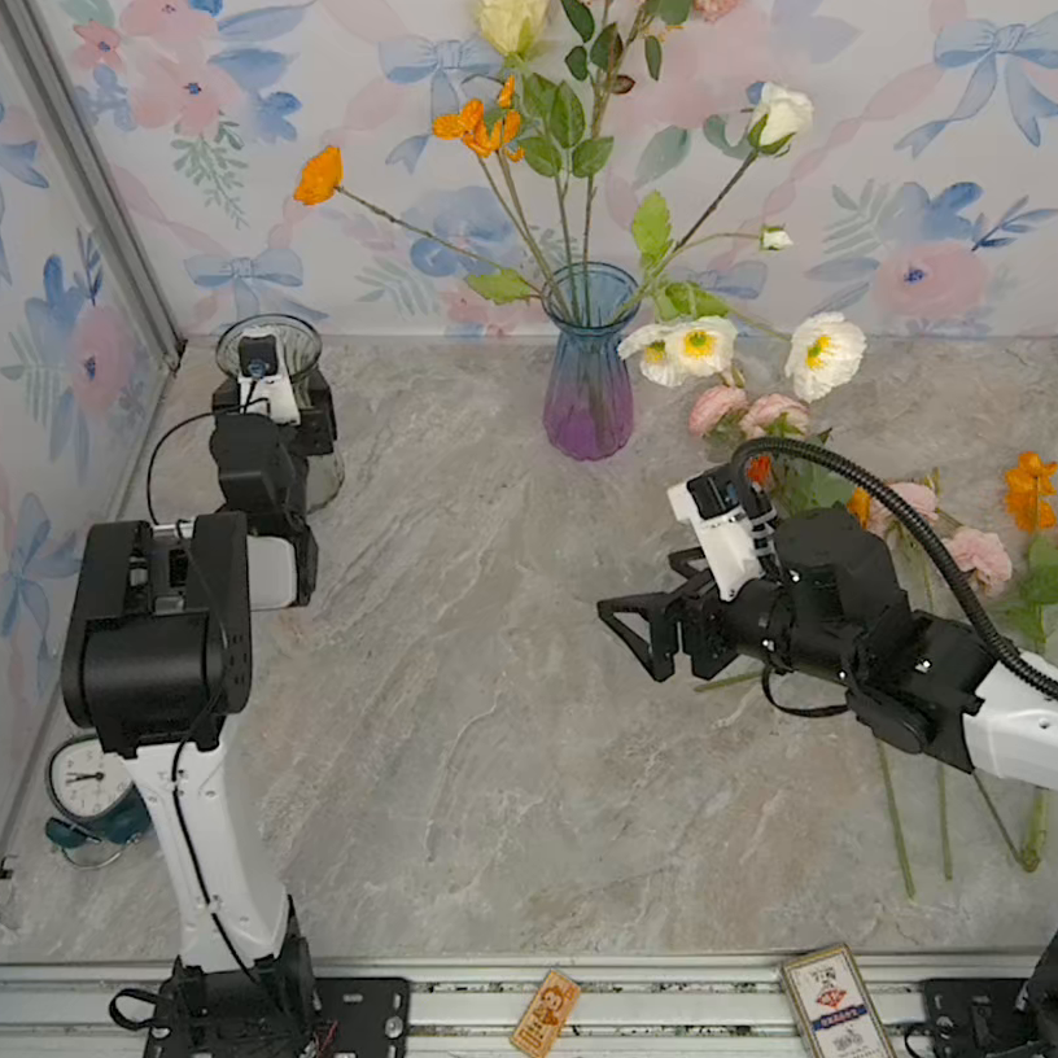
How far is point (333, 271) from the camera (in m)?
1.180
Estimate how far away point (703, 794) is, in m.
0.879
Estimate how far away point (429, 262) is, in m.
1.179
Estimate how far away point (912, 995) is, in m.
0.787
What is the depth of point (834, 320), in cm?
63.9
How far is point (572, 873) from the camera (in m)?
0.837
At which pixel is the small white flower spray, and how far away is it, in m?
(695, 332), 0.686 m
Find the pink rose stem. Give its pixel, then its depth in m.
(617, 5), 0.914 m
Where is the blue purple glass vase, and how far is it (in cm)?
(590, 403), 108.8 cm
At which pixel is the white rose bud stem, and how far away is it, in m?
(779, 116), 0.831 m
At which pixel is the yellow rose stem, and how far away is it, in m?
(514, 22), 0.892 m
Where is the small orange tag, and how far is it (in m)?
(552, 999), 0.764 m
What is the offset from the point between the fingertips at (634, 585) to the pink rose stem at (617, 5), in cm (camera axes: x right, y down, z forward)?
-0.8, -52.8, 12.8
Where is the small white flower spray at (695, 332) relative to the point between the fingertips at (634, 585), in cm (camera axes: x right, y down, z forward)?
3.7, -19.4, -10.0
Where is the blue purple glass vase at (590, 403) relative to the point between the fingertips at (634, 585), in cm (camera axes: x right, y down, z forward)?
-3.1, -16.0, 30.2
